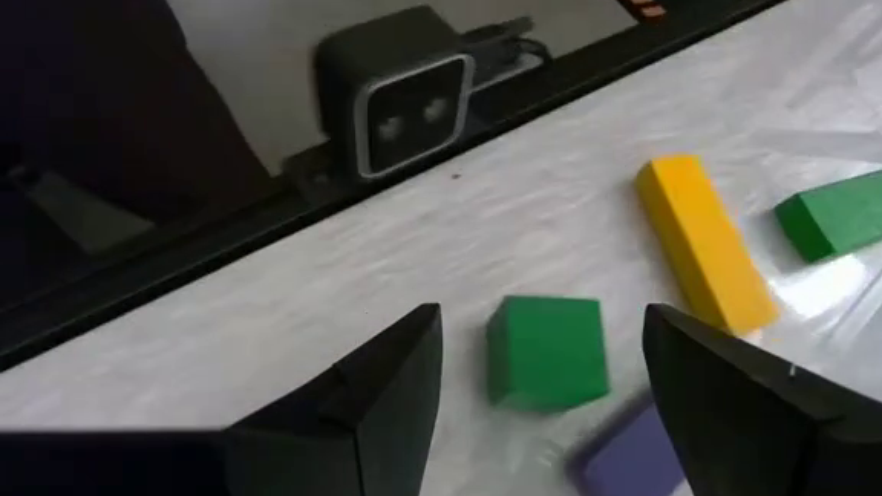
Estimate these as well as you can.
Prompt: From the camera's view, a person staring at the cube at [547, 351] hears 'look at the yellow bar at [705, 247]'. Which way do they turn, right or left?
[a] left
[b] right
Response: b

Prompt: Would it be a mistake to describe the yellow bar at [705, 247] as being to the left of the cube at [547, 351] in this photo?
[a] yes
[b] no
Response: a

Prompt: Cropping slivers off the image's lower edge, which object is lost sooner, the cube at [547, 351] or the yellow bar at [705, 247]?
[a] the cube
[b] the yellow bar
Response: a

